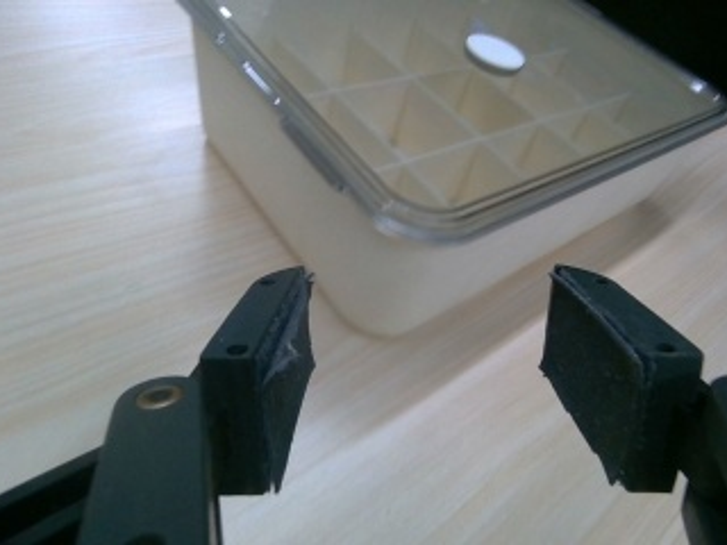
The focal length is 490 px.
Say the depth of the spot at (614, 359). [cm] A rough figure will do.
Around 8 cm.
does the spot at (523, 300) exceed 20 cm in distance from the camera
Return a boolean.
true
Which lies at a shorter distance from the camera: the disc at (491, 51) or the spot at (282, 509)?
The spot at (282, 509) sits closer.
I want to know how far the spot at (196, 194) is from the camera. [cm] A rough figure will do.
Roughly 27 cm from the viewpoint.
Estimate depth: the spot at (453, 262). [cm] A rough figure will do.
That's 19 cm.
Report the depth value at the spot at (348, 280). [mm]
Roughly 213 mm.
